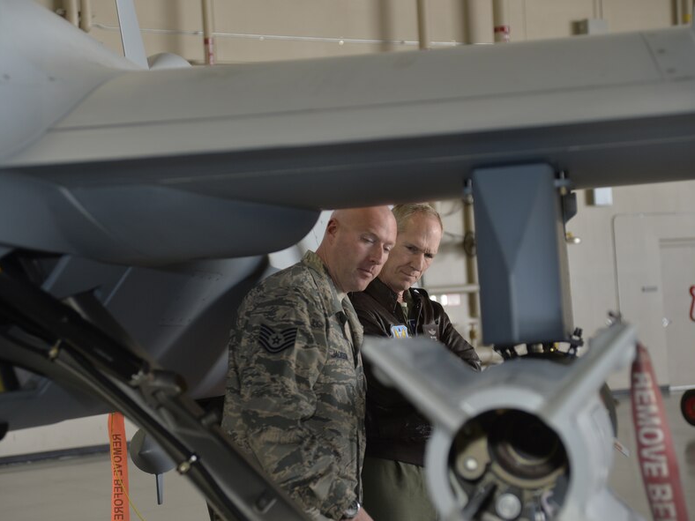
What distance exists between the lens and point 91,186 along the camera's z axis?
2.26m

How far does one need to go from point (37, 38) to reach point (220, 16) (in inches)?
430

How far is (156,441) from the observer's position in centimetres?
250

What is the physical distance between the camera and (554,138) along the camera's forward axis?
2.06 m

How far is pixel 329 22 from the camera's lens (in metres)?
13.7

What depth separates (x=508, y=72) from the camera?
208 centimetres

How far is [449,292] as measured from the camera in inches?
571

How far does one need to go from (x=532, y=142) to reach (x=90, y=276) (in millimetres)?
1303

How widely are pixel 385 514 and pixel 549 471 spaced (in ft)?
6.53

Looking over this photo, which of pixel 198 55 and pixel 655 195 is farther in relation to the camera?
pixel 655 195

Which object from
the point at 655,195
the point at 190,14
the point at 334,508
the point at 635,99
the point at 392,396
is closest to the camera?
the point at 635,99

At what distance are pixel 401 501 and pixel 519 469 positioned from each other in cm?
192

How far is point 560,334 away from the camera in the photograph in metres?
1.99

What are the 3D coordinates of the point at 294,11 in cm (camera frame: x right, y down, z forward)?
(-76, -354, 1347)

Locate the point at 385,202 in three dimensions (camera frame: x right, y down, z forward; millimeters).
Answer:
(99, -151, 2469)

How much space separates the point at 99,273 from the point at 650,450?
157cm

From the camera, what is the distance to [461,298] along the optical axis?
1468cm

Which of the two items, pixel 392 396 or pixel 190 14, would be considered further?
pixel 190 14

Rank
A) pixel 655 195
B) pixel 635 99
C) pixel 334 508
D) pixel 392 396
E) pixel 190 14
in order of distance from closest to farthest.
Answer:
pixel 635 99 < pixel 334 508 < pixel 392 396 < pixel 190 14 < pixel 655 195

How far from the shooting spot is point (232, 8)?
13.1 meters

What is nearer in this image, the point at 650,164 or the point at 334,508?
the point at 650,164

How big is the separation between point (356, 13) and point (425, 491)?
36.8 feet

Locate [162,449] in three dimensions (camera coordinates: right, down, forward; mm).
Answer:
(-493, 504, 2534)
